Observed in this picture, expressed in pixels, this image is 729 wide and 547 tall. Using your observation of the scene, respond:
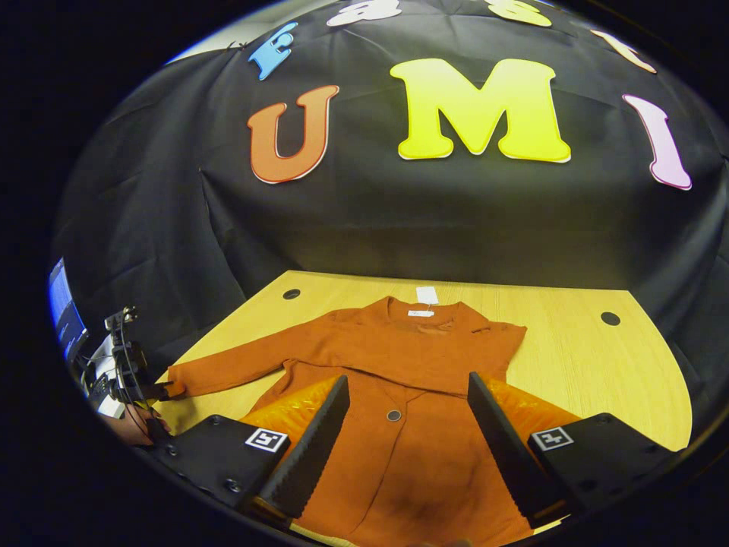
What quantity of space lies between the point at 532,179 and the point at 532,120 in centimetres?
14.7

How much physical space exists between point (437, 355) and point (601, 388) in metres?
0.31

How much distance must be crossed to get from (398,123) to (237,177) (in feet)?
1.83

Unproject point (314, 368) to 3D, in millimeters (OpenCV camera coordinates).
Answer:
(-97, 193, 408)

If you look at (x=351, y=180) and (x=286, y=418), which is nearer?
(x=286, y=418)

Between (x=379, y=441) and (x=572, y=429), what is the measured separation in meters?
0.28

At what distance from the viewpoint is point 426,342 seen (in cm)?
42.7

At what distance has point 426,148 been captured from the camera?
17.04 inches

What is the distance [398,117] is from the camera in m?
0.42

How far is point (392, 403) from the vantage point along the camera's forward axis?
30.4 centimetres

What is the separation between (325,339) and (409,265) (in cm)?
30.5

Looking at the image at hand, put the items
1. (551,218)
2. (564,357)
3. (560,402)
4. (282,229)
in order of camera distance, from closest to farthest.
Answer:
(560,402) → (564,357) → (551,218) → (282,229)

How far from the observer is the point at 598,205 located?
0.31 meters

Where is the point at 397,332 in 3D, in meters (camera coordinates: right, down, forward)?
(0.064, 0.134, 0.471)

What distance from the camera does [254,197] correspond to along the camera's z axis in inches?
27.47

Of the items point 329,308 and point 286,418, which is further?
point 329,308

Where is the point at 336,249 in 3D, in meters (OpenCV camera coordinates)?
(-0.081, -0.077, 0.694)

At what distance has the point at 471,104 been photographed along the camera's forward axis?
0.34 metres

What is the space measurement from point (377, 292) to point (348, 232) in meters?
0.20

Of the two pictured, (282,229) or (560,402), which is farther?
(282,229)

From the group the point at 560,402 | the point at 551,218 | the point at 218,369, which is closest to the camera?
the point at 560,402

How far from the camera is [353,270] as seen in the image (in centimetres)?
73.0

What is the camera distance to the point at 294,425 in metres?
0.09
